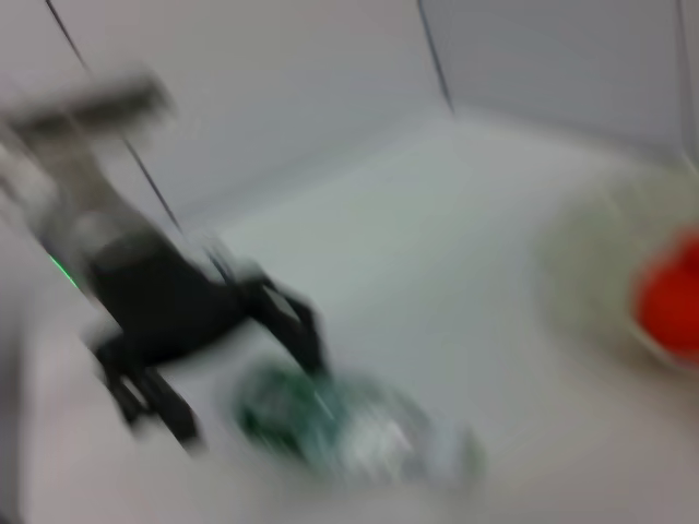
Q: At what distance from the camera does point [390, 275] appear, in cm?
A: Depth: 65.0 cm.
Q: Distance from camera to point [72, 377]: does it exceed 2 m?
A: no
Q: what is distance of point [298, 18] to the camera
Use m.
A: Maybe 0.796 m.
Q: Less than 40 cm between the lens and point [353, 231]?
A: no
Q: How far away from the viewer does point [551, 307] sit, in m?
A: The depth is 0.514 m.
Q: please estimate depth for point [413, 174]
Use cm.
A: It's roughly 87.8 cm from the lens.
